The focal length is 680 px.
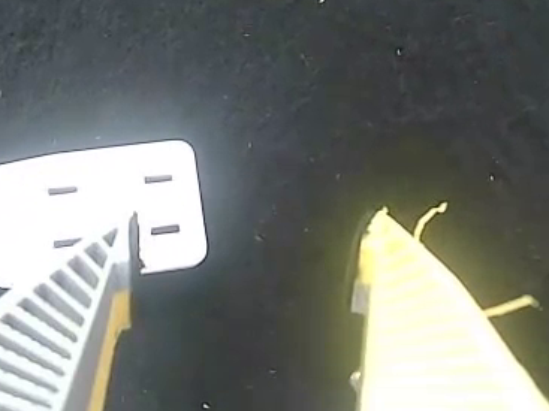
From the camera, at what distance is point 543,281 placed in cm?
20.6

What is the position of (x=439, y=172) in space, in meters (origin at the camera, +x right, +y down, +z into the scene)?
(0.048, -0.010, 0.204)

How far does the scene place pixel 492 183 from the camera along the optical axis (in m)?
0.21

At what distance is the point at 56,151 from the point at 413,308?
0.11 m

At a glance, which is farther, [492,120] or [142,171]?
[492,120]

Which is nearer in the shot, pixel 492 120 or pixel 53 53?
pixel 53 53

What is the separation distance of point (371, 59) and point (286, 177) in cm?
4.6

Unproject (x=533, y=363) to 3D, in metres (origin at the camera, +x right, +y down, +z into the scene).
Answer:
(0.071, 0.043, 0.201)

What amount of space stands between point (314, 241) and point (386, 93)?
0.165ft

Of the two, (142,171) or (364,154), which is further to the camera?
(364,154)

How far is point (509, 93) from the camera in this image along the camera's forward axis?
0.21 m

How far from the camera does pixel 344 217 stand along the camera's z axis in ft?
0.64

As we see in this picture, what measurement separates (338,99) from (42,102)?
84 millimetres

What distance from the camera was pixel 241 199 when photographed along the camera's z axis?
0.19 metres

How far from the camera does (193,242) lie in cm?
16.2

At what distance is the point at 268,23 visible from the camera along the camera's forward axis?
7.80 inches

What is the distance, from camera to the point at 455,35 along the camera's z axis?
0.21m

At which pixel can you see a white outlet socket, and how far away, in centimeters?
(96, 208), 15.8 centimeters
